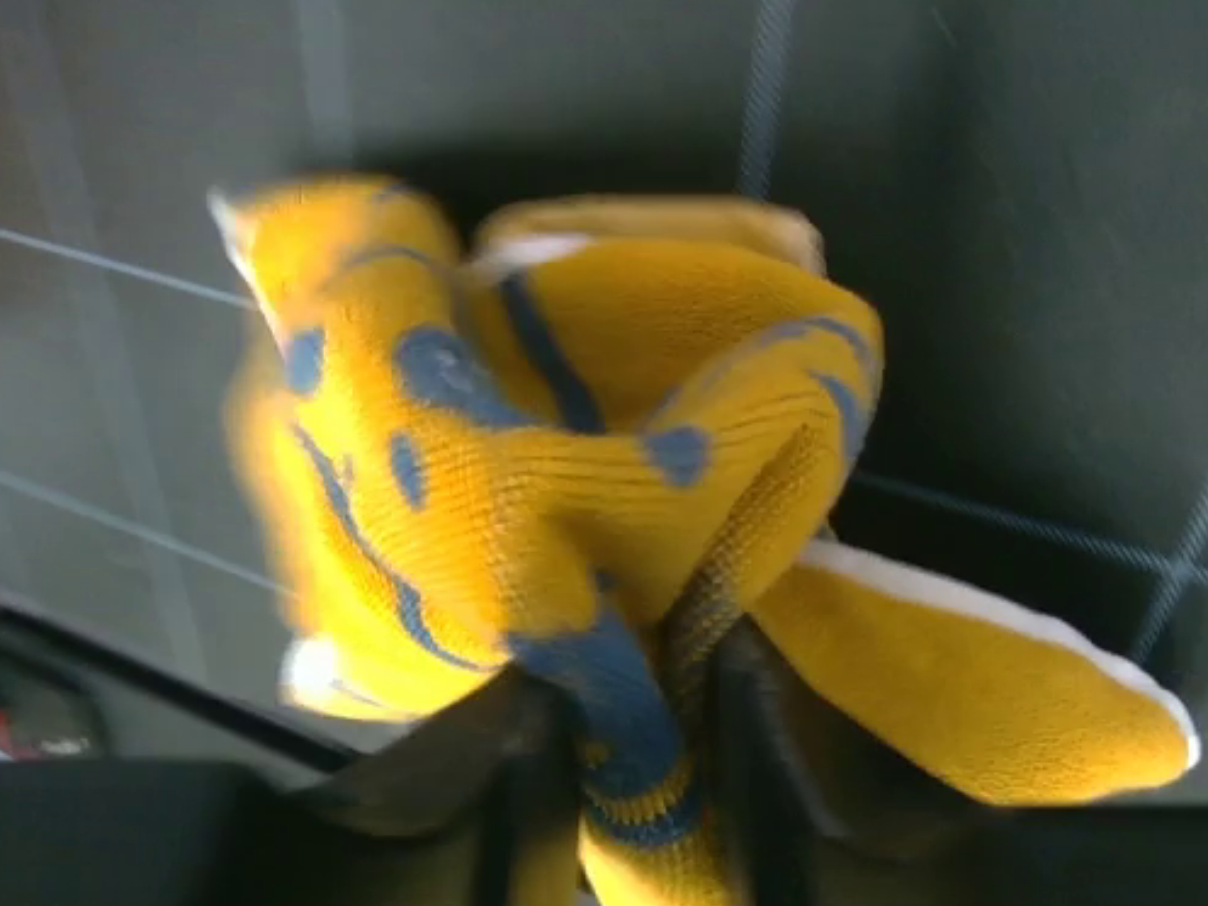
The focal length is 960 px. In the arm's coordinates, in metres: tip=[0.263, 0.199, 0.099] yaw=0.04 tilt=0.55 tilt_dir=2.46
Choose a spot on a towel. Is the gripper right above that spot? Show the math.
Towel: pixel (557, 453)
Spot straight below the gripper: (812, 428)
Offset right in the picture ≈ -0.002 m
Offset up in the picture ≈ 0.039 m (as if seen from straight overhead; perspective puts the point's pixel below the landing spot)
Picture right, in the arm's axes = (cos(yaw), sin(yaw)) = (cos(0.04), sin(0.04)) = (0.999, 0.040)
Picture up, in the arm's axes = (-sin(yaw), cos(yaw)) = (-0.040, 0.999)
Move = offset right · picture right + offset up · picture up = -0.002 · (0.999, 0.040) + 0.039 · (-0.040, 0.999) = (-0.004, 0.039) m
New position = tip + move = (0.263, 0.199) + (-0.004, 0.039) = (0.259, 0.238) m
Length of the move = √((-0.004)² + 0.039²) = 0.039 m
Lined up (within 0.02 m)? 0.039 ≥ 0.02, so no
